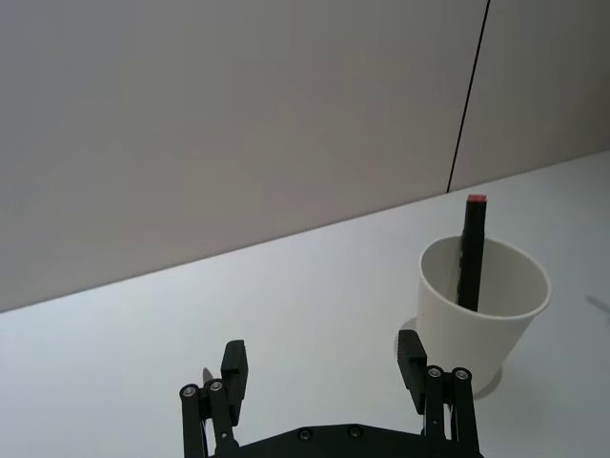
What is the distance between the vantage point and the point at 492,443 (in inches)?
11.02

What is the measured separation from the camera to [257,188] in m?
0.429

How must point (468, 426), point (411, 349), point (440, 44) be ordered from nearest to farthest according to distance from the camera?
point (468, 426) → point (411, 349) → point (440, 44)

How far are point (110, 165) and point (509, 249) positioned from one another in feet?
1.148

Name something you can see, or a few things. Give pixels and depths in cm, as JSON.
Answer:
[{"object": "pen holder", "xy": [486, 305], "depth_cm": 30.0}]

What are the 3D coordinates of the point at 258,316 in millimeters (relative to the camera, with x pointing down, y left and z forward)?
(92, 47, 371)

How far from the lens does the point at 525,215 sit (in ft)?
1.714

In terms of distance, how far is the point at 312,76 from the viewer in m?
0.387

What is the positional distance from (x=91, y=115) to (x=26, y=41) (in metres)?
0.065

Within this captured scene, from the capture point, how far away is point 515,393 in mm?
312

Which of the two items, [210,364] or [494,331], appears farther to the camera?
[210,364]

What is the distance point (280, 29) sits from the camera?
35.0 centimetres

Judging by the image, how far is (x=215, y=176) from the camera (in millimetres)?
401

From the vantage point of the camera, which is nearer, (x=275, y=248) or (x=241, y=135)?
(x=241, y=135)

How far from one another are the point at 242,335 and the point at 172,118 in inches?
8.41

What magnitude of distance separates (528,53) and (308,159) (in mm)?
331

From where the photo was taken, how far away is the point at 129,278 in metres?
0.419

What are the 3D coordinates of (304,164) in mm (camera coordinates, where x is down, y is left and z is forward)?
(-68, 2, 438)
